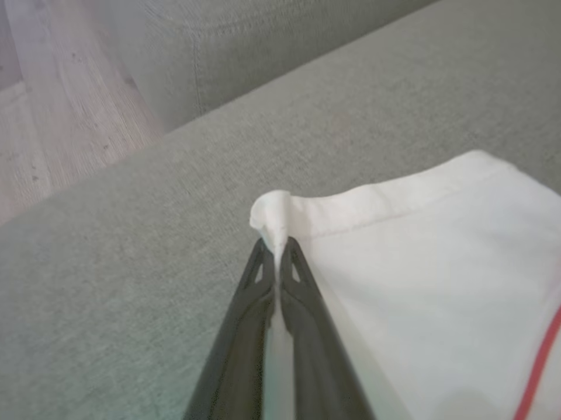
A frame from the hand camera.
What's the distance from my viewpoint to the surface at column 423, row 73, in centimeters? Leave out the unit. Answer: 17.9
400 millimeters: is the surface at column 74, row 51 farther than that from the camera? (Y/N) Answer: Y.
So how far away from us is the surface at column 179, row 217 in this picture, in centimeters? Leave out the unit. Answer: 14.3
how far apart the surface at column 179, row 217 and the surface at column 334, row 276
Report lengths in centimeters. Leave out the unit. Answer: 8.1
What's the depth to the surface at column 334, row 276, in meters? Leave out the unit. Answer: 0.117
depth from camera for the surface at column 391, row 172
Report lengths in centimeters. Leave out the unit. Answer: 14.5
